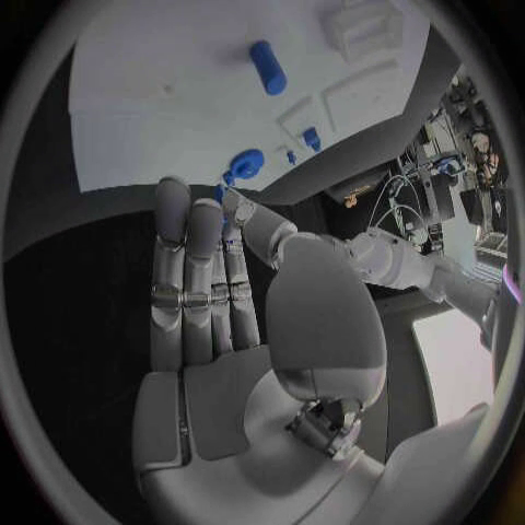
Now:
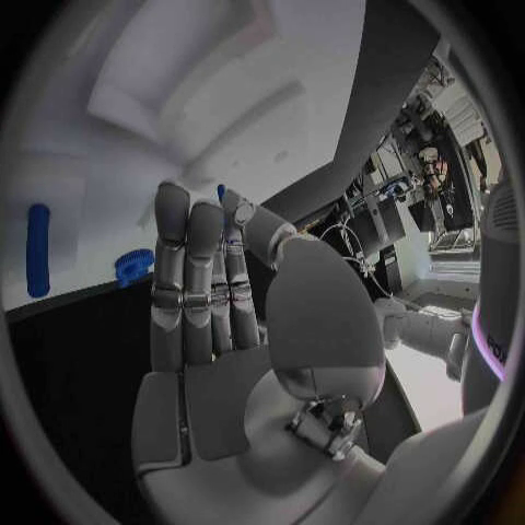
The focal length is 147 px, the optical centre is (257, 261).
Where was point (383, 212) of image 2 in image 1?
[435, 187]
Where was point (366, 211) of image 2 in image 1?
[419, 182]
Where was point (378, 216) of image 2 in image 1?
[431, 189]
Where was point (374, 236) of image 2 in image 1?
[425, 210]
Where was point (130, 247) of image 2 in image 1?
[254, 142]
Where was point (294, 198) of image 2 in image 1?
[366, 143]
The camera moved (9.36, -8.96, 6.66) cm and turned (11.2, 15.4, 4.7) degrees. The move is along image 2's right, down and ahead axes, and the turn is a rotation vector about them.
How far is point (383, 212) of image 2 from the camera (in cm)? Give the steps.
Match in image 1: (435, 187)
Lens distortion: too large to triangulate
Depth by eye ≈ 91.9 cm
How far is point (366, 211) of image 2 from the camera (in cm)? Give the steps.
Match in image 1: (419, 182)
Lens distortion: too large to triangulate
Depth by eye ≈ 103.7 cm
